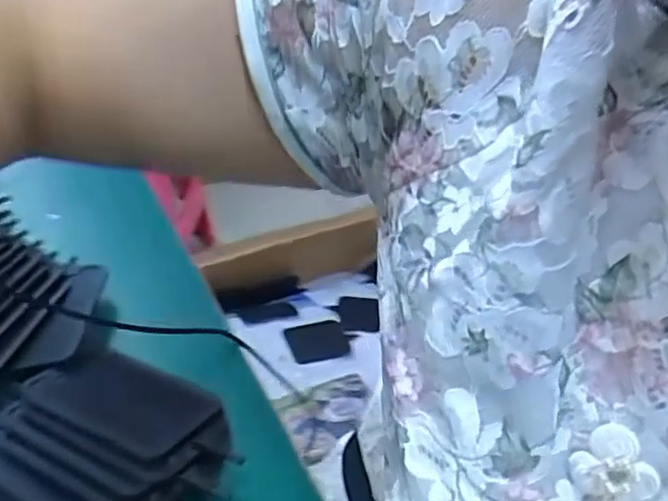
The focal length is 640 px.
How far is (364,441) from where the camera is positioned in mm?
390

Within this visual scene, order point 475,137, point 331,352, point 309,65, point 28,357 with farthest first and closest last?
point 331,352, point 28,357, point 309,65, point 475,137

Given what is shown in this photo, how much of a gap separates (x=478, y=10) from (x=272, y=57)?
0.220 ft

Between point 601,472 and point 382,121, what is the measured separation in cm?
11.9

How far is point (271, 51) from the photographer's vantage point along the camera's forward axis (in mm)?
210

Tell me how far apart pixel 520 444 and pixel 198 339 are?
288mm

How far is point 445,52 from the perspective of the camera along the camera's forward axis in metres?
0.182

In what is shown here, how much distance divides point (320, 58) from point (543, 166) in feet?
0.272

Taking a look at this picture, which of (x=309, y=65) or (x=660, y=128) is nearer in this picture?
(x=660, y=128)

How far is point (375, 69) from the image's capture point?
197mm

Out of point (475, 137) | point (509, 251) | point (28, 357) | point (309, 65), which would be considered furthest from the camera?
point (28, 357)

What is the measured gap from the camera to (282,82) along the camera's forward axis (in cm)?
21.5

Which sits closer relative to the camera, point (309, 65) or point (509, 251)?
point (509, 251)

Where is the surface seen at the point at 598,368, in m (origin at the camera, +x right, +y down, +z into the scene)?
(0.073, 0.033, 0.182)

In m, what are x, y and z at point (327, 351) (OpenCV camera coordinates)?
(-0.011, 0.164, 1.030)

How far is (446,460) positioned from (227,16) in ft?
0.711

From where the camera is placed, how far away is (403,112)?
19.5 centimetres

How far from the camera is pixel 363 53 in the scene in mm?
197

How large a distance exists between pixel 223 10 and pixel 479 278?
0.616 feet

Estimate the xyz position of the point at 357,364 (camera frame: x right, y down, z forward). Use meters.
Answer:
(0.036, 0.182, 1.015)

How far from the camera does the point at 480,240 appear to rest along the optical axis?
17.1 cm

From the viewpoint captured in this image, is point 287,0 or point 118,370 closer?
point 287,0

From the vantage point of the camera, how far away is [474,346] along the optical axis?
17.8 cm
